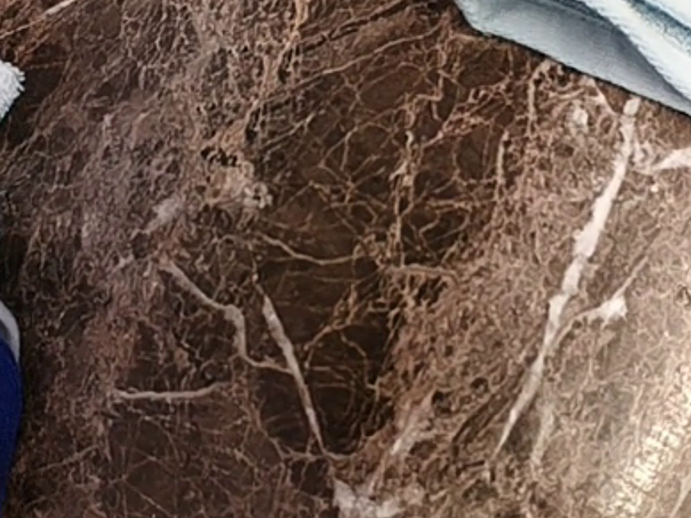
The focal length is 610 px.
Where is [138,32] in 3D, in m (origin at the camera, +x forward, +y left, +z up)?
(0.180, 0.067, 0.073)

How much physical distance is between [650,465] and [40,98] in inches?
8.75

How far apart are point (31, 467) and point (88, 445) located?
28 millimetres

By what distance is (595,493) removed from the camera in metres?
0.150

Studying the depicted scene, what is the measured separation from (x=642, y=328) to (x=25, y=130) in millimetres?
202

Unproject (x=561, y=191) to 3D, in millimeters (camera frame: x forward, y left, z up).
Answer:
(155, -58, 18)

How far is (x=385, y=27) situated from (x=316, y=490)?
5.22 inches

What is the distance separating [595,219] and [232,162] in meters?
0.102

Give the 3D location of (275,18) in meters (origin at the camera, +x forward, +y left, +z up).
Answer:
(0.172, 0.021, 0.072)

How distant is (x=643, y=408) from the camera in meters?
0.149

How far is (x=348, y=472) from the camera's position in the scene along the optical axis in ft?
0.534

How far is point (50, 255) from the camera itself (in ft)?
0.599

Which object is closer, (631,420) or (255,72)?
(631,420)

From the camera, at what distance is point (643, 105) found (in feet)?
0.497

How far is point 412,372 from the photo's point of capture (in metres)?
0.161

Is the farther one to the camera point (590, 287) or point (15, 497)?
point (15, 497)

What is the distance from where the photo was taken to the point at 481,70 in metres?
0.160

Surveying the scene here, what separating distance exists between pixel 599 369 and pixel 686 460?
1.51 inches

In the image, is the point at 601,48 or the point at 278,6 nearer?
the point at 601,48

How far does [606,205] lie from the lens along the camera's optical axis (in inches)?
6.02

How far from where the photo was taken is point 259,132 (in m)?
0.171
